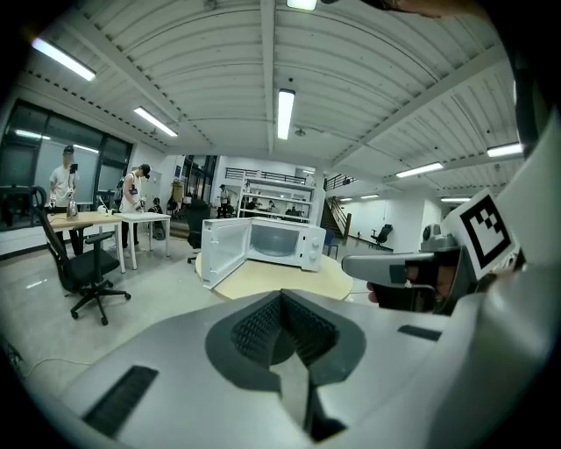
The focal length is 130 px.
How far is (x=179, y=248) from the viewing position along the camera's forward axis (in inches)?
100.81

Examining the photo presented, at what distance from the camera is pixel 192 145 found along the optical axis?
3231 mm

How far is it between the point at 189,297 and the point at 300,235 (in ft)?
5.107

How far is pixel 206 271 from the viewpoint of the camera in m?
0.404

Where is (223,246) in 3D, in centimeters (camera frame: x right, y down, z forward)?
(-21.9, 8.6, 49.1)

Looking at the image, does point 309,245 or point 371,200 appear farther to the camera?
point 371,200

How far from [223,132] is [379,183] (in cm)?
502.8

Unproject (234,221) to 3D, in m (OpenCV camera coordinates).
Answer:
(-0.195, -0.016, 0.550)

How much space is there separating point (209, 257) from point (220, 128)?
3525mm

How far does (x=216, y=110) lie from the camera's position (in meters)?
1.987

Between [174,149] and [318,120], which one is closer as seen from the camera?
[318,120]

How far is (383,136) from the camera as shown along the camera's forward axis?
1.790 m

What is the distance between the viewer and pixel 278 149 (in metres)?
3.552

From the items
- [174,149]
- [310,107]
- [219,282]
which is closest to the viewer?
[219,282]

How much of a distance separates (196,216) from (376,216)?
5.828 m

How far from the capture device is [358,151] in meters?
2.600

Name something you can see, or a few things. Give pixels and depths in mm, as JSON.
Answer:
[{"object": "open microwave", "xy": [279, 244], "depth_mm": 985}]

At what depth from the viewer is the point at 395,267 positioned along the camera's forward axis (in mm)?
98
